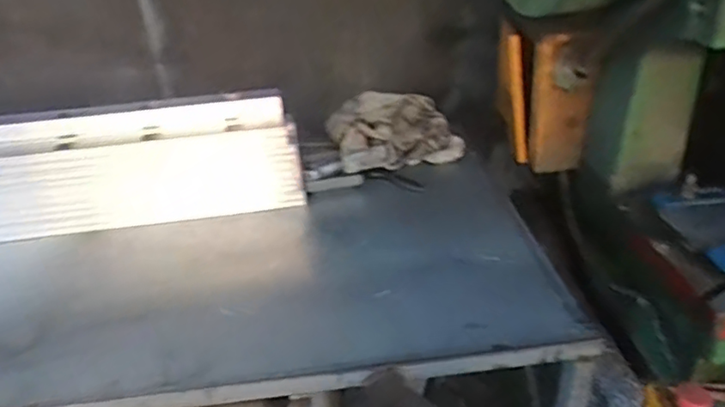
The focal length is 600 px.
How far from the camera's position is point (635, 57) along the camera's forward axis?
38.06 inches

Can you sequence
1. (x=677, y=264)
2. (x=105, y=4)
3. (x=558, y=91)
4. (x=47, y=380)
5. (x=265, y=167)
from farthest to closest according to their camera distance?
1. (x=105, y=4)
2. (x=558, y=91)
3. (x=265, y=167)
4. (x=677, y=264)
5. (x=47, y=380)

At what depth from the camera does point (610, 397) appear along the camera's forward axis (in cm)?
100.5

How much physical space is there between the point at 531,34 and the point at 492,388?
94.1cm

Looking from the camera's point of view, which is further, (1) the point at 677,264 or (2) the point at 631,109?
(2) the point at 631,109

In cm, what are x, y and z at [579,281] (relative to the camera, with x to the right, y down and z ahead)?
(44.1, 15.8, 121.1)

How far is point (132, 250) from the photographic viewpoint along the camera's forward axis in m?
0.96

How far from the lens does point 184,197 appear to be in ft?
3.30

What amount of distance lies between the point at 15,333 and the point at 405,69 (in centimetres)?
131.9

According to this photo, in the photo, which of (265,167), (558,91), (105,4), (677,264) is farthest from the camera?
(105,4)

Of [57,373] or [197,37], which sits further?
[197,37]

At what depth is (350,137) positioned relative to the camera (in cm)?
110.9

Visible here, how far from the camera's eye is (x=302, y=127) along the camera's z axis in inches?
77.52

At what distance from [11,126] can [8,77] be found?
85.7 centimetres

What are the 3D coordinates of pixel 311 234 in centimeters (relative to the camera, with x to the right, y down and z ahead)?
(-8.3, 5.1, 96.2)

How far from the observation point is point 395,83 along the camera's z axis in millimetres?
1859

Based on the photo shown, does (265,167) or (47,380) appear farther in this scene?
(265,167)

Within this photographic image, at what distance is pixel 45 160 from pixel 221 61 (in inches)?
36.25

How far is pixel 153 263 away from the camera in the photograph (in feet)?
3.02

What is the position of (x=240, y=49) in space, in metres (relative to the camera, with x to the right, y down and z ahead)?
(-0.368, -0.467, 1.802)

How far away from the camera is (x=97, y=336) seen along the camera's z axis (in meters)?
0.79

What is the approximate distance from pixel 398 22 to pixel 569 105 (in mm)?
768

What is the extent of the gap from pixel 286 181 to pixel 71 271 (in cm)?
36.3
